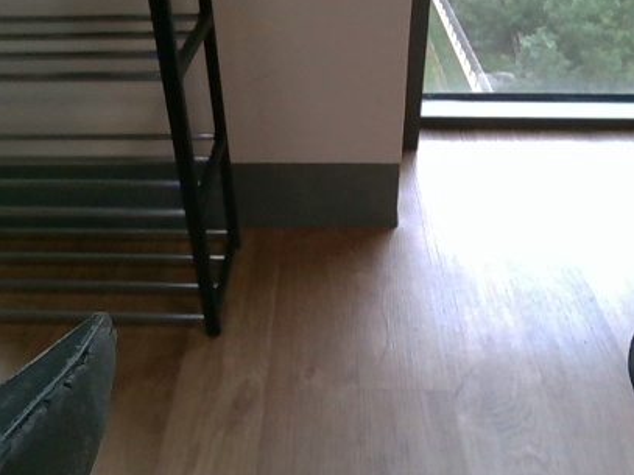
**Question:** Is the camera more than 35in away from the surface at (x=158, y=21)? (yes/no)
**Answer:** no

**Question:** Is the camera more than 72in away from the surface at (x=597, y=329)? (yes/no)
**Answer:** no

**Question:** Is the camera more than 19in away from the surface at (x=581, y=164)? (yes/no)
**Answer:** yes

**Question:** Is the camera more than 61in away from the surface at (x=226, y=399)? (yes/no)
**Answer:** no

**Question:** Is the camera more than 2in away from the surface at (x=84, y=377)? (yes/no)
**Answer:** yes

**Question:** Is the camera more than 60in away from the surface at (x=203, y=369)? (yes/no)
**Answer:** no

